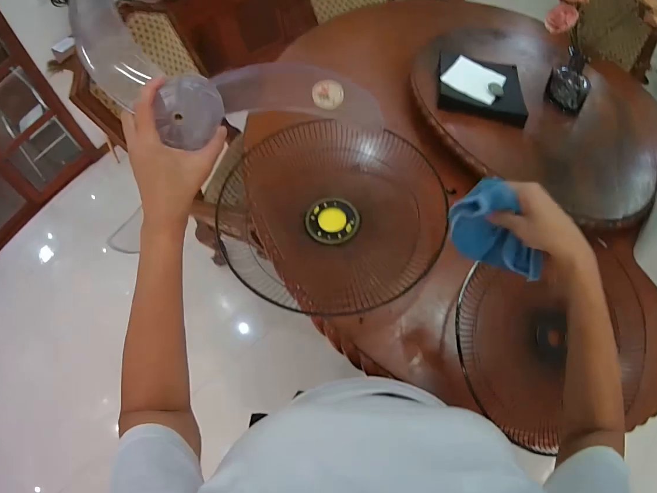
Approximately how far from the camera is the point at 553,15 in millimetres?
563

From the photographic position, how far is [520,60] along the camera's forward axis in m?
0.861

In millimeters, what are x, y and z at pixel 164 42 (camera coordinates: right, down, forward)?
(-523, -688, 965)

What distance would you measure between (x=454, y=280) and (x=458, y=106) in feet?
1.339

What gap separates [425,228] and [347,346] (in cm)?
27.0

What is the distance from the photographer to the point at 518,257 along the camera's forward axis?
0.375 m

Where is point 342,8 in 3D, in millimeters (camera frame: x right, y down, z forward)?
(95, -1035, 1322)

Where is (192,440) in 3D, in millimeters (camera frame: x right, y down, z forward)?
(-145, 217, 338)

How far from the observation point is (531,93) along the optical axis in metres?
0.761

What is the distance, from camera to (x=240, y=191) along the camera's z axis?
78.3 cm

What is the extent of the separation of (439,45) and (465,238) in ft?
2.527

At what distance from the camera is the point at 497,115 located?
28.94 inches

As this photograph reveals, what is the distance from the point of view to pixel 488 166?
67.9 centimetres

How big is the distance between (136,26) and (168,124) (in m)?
0.913

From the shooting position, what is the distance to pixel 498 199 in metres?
0.337

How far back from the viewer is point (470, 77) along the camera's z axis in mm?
766
